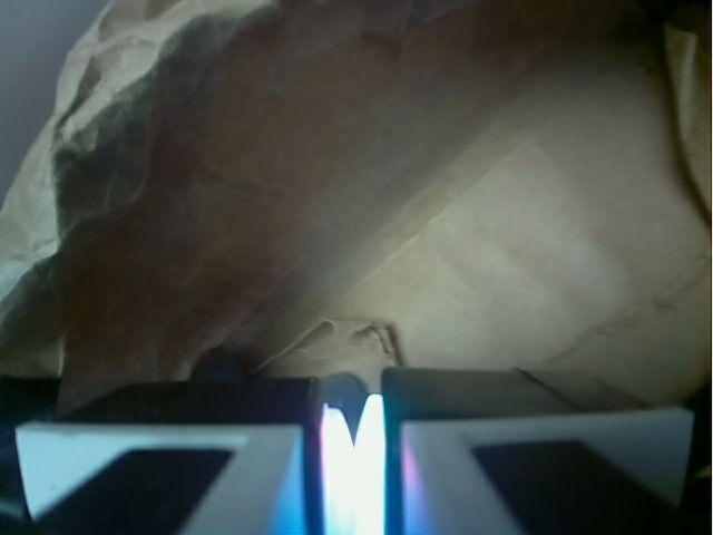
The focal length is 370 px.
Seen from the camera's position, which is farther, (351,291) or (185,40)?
(351,291)

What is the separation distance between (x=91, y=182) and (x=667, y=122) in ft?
0.519

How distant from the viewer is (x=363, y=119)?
12.1 centimetres

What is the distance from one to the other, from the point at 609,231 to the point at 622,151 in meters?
0.027

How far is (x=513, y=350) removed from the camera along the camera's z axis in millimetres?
117

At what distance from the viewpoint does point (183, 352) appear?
0.129m

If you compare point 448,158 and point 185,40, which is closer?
point 185,40

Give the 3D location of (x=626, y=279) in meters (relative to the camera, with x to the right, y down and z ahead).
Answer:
(0.088, 0.002, 0.107)

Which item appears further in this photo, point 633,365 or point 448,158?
point 448,158

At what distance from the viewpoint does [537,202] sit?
12.0cm

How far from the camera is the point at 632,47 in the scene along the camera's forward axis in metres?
0.113

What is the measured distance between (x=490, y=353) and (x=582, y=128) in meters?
0.081

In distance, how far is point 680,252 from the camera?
0.334ft

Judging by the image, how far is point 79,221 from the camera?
0.058 meters

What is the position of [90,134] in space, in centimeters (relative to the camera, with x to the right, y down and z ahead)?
(-3.9, -2.2, 5.5)

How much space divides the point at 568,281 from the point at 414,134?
7.1 centimetres

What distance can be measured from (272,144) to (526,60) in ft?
0.311

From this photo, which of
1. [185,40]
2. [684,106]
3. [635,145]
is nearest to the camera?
[185,40]

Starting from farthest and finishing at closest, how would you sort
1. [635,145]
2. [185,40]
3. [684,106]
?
[635,145], [684,106], [185,40]

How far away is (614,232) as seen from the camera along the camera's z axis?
110mm

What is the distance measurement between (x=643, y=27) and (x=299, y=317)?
0.533 ft

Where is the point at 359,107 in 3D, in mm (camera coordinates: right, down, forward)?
(7, -53, 118)

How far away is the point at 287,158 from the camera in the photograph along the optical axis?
11.7cm
